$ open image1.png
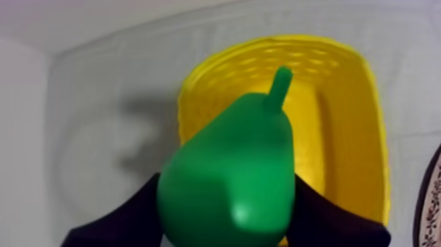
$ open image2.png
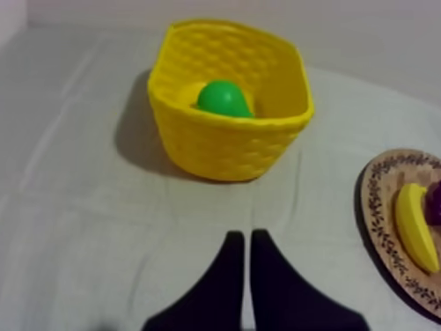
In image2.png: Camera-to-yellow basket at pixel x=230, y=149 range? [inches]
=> 14.4in
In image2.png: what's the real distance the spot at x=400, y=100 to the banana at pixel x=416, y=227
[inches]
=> 15.9in
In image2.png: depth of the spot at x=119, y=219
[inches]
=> 14.4in
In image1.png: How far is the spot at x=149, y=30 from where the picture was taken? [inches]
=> 15.8in
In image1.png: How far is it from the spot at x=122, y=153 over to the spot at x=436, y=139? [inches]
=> 19.3in
